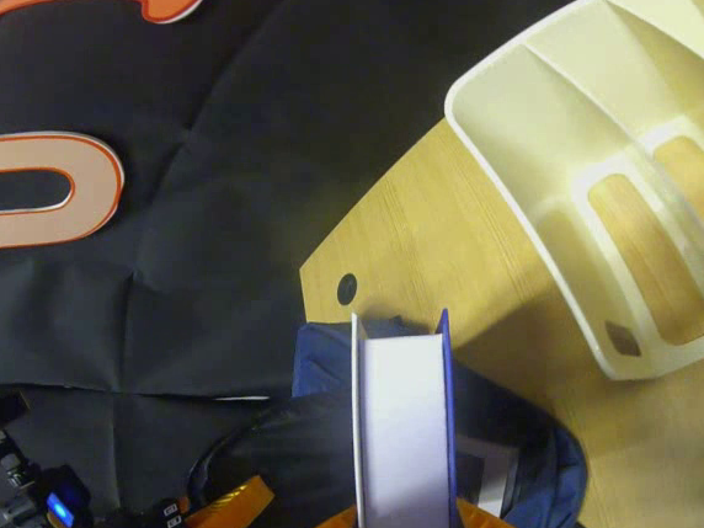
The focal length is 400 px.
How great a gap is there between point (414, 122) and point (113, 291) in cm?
61.7

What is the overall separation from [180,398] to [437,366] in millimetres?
869

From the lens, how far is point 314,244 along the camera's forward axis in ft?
2.544

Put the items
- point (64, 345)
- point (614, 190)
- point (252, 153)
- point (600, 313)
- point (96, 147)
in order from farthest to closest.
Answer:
1. point (64, 345)
2. point (252, 153)
3. point (96, 147)
4. point (614, 190)
5. point (600, 313)

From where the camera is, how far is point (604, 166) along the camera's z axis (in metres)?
0.316

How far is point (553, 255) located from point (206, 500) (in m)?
0.305

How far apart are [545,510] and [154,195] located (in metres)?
0.638

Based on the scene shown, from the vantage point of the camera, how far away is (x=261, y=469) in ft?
0.832

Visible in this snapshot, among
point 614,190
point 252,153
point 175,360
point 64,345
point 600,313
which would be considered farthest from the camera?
point 175,360

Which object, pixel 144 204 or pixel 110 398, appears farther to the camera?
pixel 110 398

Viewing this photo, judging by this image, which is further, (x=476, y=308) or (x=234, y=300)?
(x=234, y=300)

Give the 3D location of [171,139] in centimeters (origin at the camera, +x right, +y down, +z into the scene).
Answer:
(-22.4, -18.6, 43.5)

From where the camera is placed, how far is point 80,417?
2.142ft

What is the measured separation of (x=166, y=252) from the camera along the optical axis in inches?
25.36

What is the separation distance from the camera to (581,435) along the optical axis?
288 mm

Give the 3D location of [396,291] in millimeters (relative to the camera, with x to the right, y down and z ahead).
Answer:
(64, 43, 561)

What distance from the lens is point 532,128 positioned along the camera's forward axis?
0.277 m

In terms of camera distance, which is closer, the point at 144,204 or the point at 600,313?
the point at 600,313

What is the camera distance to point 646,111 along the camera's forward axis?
258mm

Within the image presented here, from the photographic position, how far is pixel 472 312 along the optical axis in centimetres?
43.8

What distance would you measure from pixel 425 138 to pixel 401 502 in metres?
0.558

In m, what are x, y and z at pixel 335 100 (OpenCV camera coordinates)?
(-0.025, -0.235, 0.457)

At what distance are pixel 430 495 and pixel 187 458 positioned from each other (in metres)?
0.859
